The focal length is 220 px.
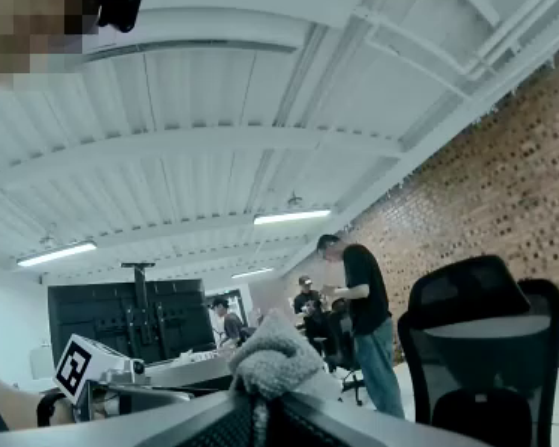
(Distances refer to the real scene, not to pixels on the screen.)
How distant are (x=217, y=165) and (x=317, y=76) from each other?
1308mm

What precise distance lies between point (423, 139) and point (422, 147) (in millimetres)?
89

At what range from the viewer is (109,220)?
260.4cm

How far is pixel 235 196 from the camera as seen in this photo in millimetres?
3084

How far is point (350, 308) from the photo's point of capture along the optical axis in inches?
59.01

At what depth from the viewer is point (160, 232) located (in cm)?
310.0

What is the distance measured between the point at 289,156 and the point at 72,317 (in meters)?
2.50

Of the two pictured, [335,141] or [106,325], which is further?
[335,141]

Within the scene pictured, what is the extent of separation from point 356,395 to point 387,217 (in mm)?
2359

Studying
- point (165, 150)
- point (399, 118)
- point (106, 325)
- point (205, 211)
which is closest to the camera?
point (106, 325)

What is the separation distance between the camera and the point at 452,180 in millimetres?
2210

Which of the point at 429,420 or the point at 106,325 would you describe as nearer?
the point at 429,420

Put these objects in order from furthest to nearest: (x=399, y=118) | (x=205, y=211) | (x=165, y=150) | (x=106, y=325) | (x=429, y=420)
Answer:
(x=205, y=211), (x=399, y=118), (x=165, y=150), (x=106, y=325), (x=429, y=420)

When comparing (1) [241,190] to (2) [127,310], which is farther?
(1) [241,190]

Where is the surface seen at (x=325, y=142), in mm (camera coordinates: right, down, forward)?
(472, -850, 2381)

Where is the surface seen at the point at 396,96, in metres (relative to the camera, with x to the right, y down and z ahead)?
(1.159, -1.315, 2.108)

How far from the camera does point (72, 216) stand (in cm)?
222.4

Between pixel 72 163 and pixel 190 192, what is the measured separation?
134.8cm

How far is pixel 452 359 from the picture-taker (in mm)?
509

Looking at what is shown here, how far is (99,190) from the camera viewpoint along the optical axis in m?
2.10

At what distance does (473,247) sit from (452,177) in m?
0.78

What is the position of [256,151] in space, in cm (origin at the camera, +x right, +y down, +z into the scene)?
(-23.9, -76.5, 242.7)

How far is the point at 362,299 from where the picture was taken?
1.44 metres
